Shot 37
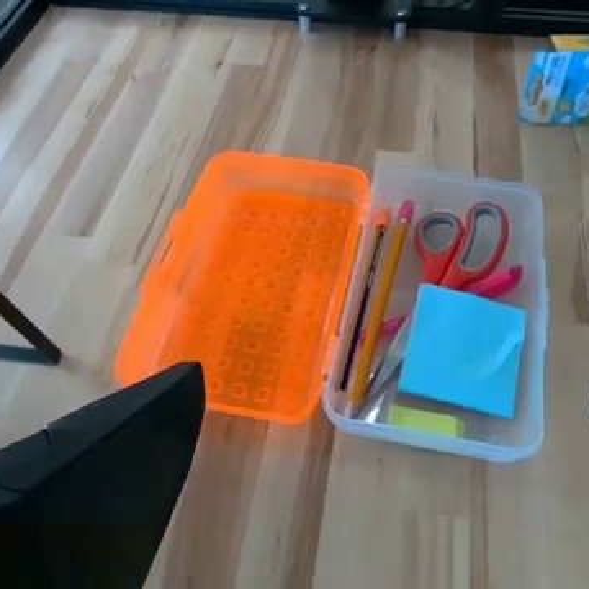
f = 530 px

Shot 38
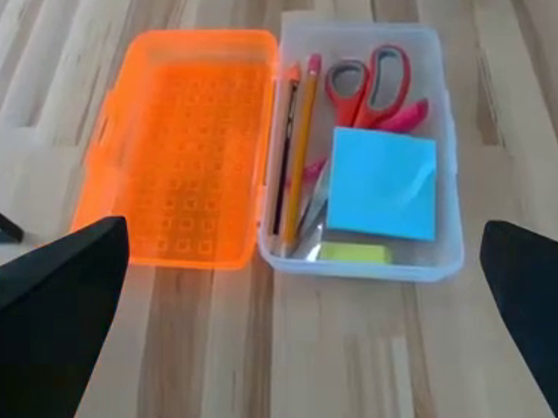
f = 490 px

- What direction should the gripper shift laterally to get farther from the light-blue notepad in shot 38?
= left
